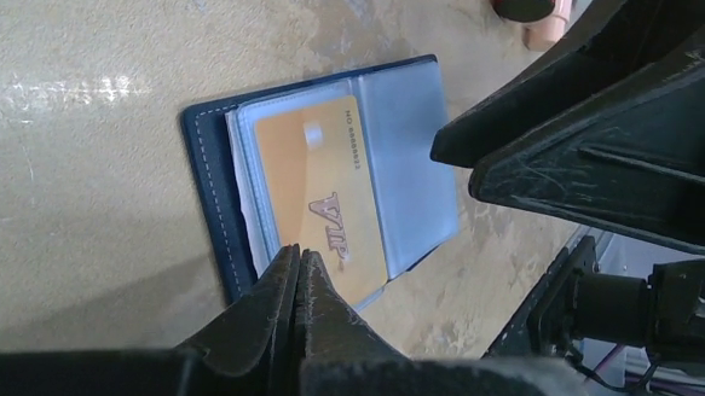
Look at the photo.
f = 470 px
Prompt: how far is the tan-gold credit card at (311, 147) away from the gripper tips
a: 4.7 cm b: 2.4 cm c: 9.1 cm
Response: a

